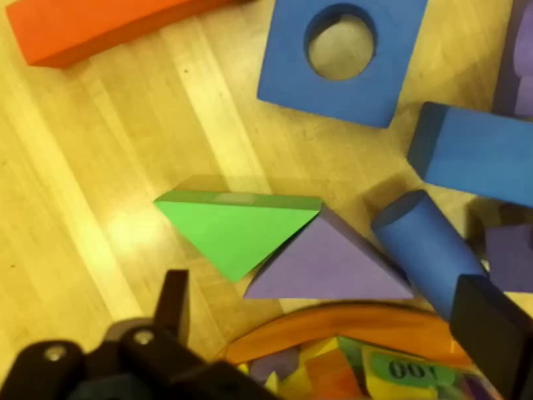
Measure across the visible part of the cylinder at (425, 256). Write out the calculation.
Real size ≈ 3.5 cm
Endpoints: (405, 273), (457, 232)
Size in pixels = √((457 - 405)² + (273 - 232)²) = 66 px
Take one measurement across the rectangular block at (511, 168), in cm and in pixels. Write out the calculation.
Real size ≈ 3.8 cm
Endpoints: (504, 201), (523, 121)
Size in pixels = √((523 - 504)² + (201 - 121)²) = 82 px
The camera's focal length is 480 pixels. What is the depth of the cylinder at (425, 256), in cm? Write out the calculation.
Distance = focal length × real size / size in pixels = 480 × 3.5 / 66 = 25.5 cm
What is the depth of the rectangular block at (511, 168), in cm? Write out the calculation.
Distance = focal length × real size / size in pixels = 480 × 3.8 / 82 = 22.2 cm
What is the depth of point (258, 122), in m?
0.31
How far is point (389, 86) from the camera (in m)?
0.25
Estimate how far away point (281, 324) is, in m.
0.33
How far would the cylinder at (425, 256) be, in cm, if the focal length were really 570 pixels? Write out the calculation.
Distance = focal length × real size / size in pixels = 570 × 3.5 / 66 = 30.2 cm
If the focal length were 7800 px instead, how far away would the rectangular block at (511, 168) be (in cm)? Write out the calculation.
Distance = focal length × real size / size in pixels = 7800 × 3.8 / 82 = 361.5 cm
